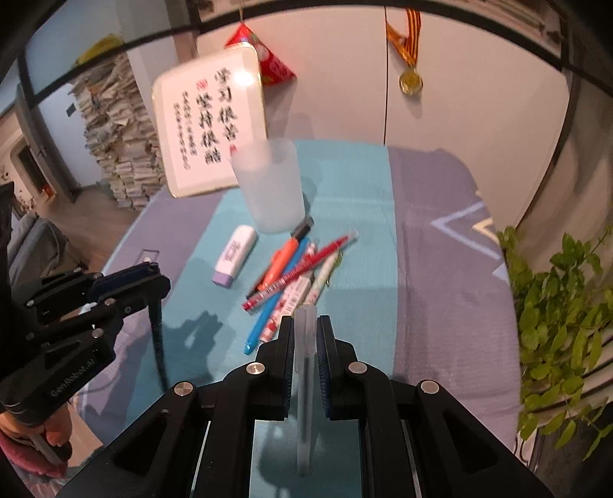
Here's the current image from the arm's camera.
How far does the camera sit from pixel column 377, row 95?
46.6 centimeters
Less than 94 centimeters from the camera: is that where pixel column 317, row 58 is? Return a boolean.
true
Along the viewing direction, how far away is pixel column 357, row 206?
30.3 centimeters
